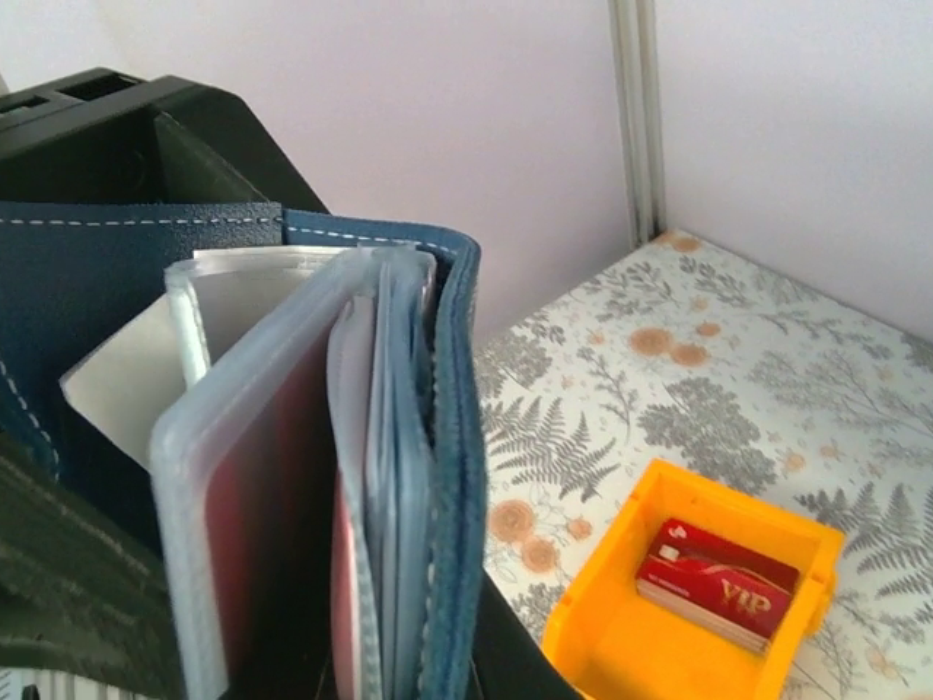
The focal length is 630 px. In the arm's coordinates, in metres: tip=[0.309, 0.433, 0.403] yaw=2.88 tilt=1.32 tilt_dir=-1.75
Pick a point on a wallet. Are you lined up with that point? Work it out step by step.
Wallet: at (25, 285)
Where the gripper would land, going straight down: below the image
Error right in the image: about -0.041 m
Error up in the image: about 0.023 m
Image right, in the arm's axes = (cos(yaw), sin(yaw)) = (cos(2.88), sin(2.88)) = (-0.966, 0.259)
Image up, in the arm's axes = (-sin(yaw), cos(yaw)) = (-0.259, -0.966)
Move = error right * image right + error up * image up = -0.041 * (-0.966, 0.259) + 0.023 * (-0.259, -0.966) = (0.034, -0.033) m
Goal = tip + move = (0.309, 0.433) + (0.034, -0.033) = (0.343, 0.400) m
Distance to move = sqrt(0.034^2 + (-0.033)^2) = 0.047 m
Lined up (within 0.02 m)? 0.047 >= 0.02, so no
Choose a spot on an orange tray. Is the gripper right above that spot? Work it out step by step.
Orange tray: at (630, 652)
Where the gripper would land, going straight down: below the image
Error right in the image: about 0.042 m
Error up in the image: about 0.146 m
Image right, in the arm's axes = (cos(yaw), sin(yaw)) = (cos(2.88), sin(2.88)) = (-0.966, 0.259)
Image up, in the arm's axes = (-sin(yaw), cos(yaw)) = (-0.259, -0.966)
Move = error right * image right + error up * image up = 0.042 * (-0.966, 0.259) + 0.146 * (-0.259, -0.966) = (-0.078, -0.130) m
Goal = tip + move = (0.309, 0.433) + (-0.078, -0.130) = (0.231, 0.303) m
Distance to move = sqrt((-0.078)^2 + (-0.130)^2) = 0.152 m
Lined up (within 0.02 m)? 0.152 >= 0.02, so no
